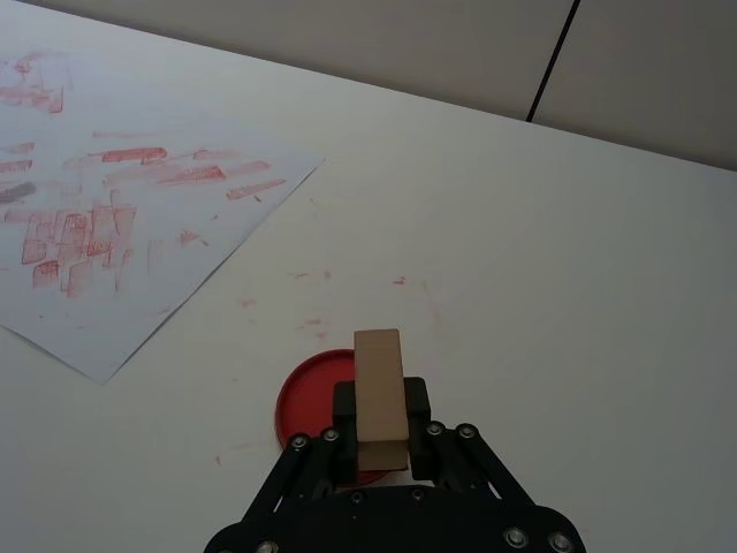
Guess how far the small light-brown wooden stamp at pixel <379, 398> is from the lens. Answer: 15.8 cm
